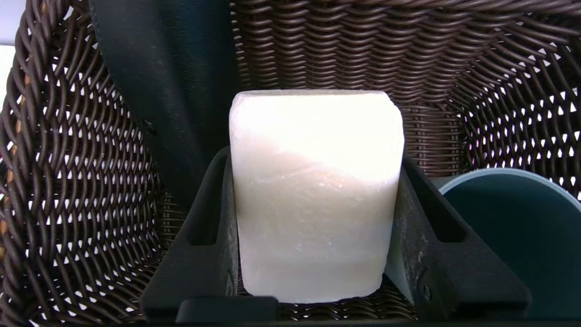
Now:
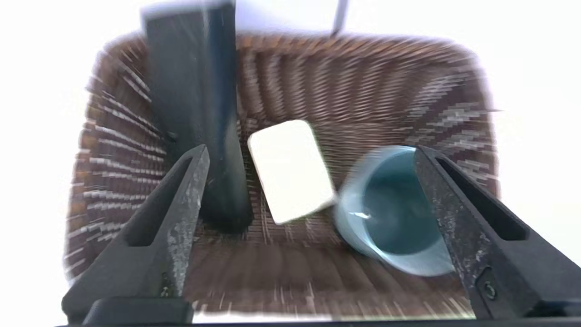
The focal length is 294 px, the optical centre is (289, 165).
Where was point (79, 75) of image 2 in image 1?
hidden
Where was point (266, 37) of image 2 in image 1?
out of view
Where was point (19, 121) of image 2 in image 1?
out of view
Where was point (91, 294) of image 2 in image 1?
on the gripper
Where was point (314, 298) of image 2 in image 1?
out of view
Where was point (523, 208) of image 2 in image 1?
out of view
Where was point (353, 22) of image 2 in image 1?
out of view
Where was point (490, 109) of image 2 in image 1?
out of view
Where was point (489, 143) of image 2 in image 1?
out of view
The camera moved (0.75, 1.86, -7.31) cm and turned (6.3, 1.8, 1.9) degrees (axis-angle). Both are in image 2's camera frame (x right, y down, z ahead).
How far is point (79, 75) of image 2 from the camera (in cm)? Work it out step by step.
In image 1: hidden, so can't triangulate
Estimated depth: about 35.2 cm
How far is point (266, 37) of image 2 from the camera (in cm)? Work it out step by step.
In image 1: out of view, so can't triangulate
Estimated depth: about 23.6 cm
